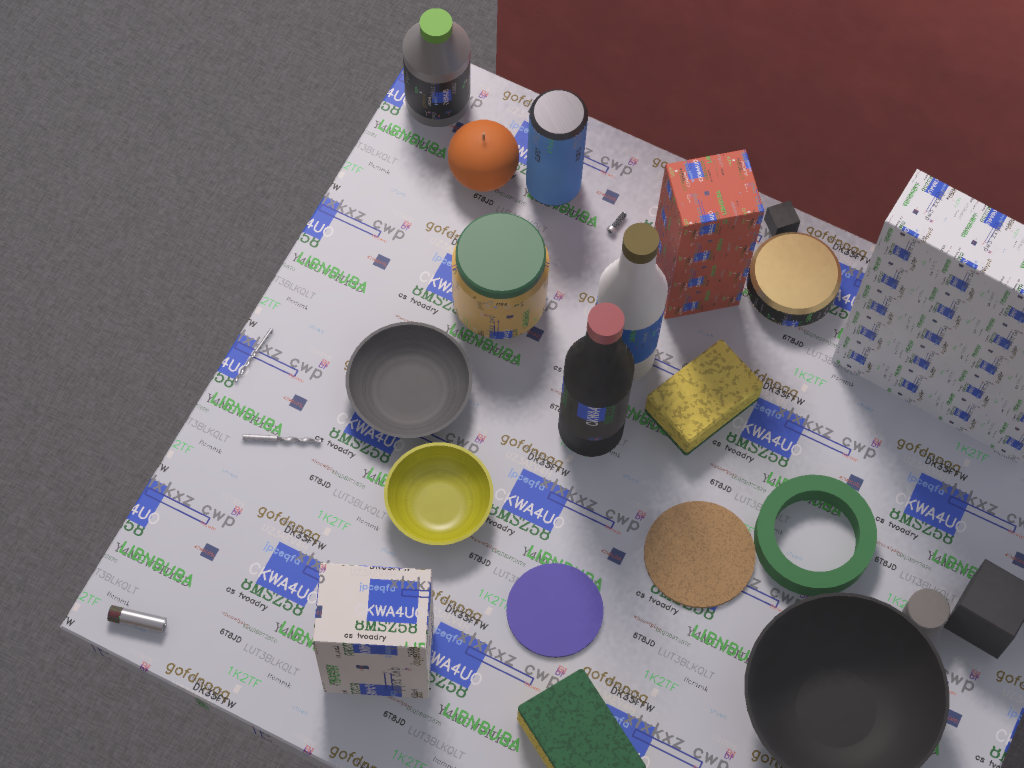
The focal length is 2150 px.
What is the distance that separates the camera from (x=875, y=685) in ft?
6.124

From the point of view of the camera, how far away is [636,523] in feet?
6.321

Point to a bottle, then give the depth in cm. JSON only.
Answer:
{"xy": [637, 293], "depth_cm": 183.1}

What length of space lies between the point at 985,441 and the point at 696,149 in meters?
0.628

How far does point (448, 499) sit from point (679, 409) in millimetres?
222

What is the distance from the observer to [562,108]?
1939 millimetres

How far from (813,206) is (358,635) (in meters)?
0.942

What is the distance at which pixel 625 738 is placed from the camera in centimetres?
181.0

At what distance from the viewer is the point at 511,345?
6.539ft

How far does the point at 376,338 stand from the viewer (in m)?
1.967

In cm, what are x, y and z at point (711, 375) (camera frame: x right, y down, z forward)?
(18.0, -0.8, 194.7)

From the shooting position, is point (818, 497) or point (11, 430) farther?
point (11, 430)

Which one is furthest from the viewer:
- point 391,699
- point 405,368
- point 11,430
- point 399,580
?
point 11,430

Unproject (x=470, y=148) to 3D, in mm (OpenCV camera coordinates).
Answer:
(-39, -219, 2006)

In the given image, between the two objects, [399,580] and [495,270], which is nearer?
[399,580]

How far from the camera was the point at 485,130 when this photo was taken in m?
2.012

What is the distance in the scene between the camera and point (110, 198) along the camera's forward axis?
2.991 m

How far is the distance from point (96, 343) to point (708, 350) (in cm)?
120.2

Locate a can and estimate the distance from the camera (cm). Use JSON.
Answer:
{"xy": [556, 146], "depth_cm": 194.2}
